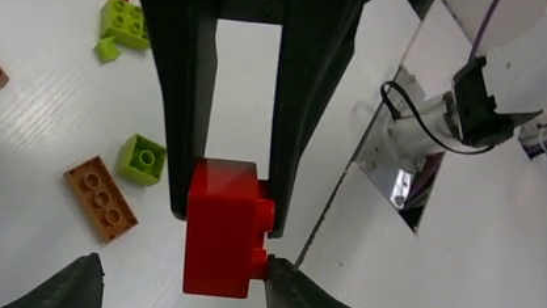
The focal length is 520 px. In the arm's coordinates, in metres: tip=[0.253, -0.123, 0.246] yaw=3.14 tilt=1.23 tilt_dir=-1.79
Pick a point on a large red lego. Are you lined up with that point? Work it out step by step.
Large red lego: pixel (230, 206)
Going straight down, the gripper lands at: (180, 270)
Error right in the picture ≈ 0.004 m
Error up in the picture ≈ 0.014 m
Picture right, in the arm's axes = (cos(yaw), sin(yaw)) = (cos(3.14), sin(3.14)) = (-1.000, 0.002)
Picture up, in the arm's axes = (-sin(yaw), cos(yaw)) = (-0.002, -1.000)
Move = error right × picture right + error up × picture up = 0.004 × (-1.000, 0.002) + 0.014 × (-0.002, -1.000) = (-0.004, -0.014) m
Goal = tip + move = (0.253, -0.123) + (-0.004, -0.014) = (0.249, -0.137) m
Length of the move = √((-0.004)² + (-0.014)²) = 0.015 m
Lined up (within 0.02 m)? 0.015 < 0.02, so yes
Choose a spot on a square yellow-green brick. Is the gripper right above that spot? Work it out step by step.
Square yellow-green brick: pixel (122, 22)
Going straight down, the gripper lands at: (180, 270)
Error right in the picture ≈ 0.065 m (measured in the arm's xy plane; from this camera angle, the point appears left of the landing spot)
Error up in the picture ≈ 0.251 m
Picture right, in the arm's axes = (cos(yaw), sin(yaw)) = (cos(3.14), sin(3.14)) = (-1.000, 0.002)
Picture up, in the arm's axes = (-sin(yaw), cos(yaw)) = (-0.002, -1.000)
Move = error right × picture right + error up × picture up = 0.065 × (-1.000, 0.002) + 0.251 × (-0.002, -1.000) = (-0.066, -0.251) m
Goal = tip + move = (0.253, -0.123) + (-0.066, -0.251) = (0.187, -0.374) m
Length of the move = √((-0.066)² + (-0.251)²) = 0.260 m
Lined up (within 0.02 m)? 0.260 ≥ 0.02, so no
